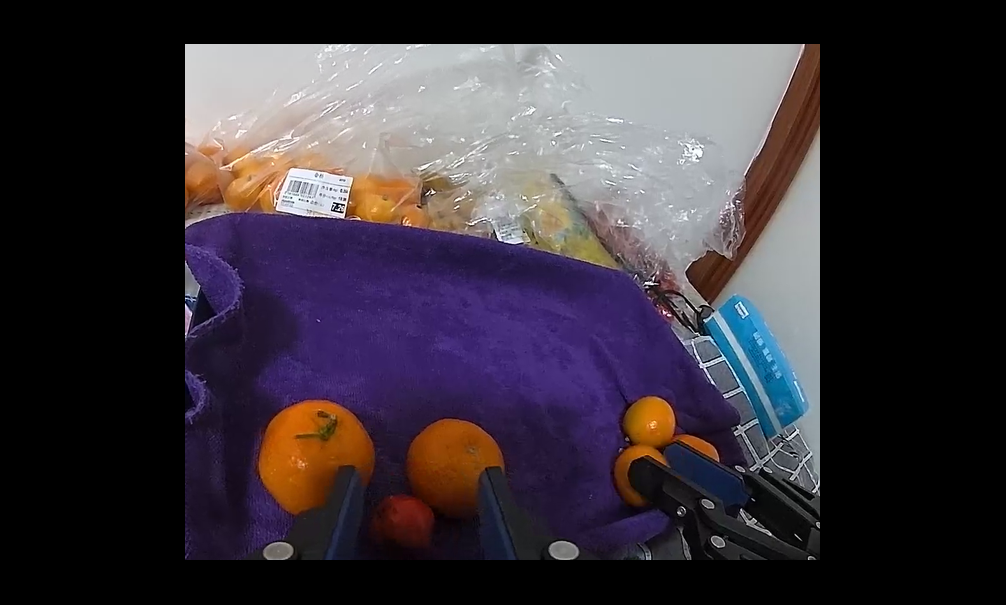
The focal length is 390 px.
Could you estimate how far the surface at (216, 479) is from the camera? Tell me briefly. It's about 9.6 centimetres away.
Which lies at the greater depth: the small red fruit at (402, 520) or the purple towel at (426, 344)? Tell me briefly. The purple towel is the farther one.
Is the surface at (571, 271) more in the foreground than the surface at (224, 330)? No
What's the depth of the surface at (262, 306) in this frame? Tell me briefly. Roughly 18.0 centimetres from the viewpoint.
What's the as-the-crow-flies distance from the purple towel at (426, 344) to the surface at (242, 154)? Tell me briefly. About 22.0 centimetres apart.
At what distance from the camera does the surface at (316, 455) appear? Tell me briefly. Looks like 10.7 centimetres.
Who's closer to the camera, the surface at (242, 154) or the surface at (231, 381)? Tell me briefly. That's the surface at (231, 381).
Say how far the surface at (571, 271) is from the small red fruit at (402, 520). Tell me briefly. Around 24.1 centimetres.
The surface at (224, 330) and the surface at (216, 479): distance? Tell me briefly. Somewhere around 5.8 centimetres.
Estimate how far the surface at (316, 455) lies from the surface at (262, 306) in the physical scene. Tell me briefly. approx 11.1 centimetres
